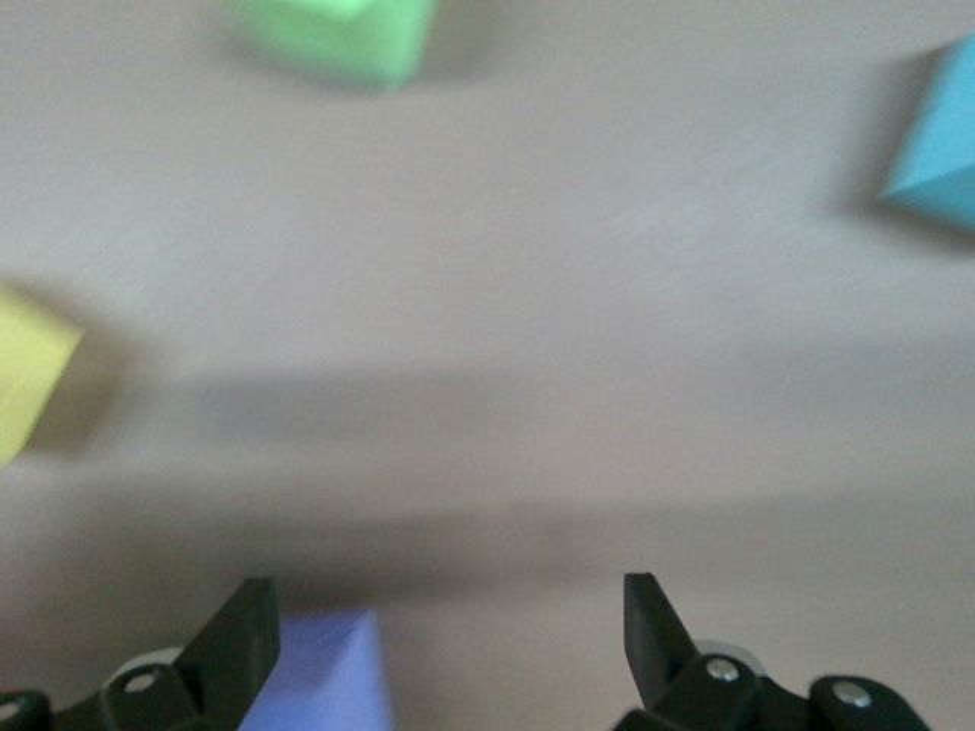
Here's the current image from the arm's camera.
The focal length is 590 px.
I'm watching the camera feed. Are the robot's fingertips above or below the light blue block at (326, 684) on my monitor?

above

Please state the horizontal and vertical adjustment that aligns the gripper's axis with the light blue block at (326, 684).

left 0.048 m; down 0.058 m

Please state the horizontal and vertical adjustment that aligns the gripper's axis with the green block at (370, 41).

left 0.032 m; up 0.170 m

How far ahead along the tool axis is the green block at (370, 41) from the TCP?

approximately 0.067 m

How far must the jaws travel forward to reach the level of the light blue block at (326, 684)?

approximately 0.039 m

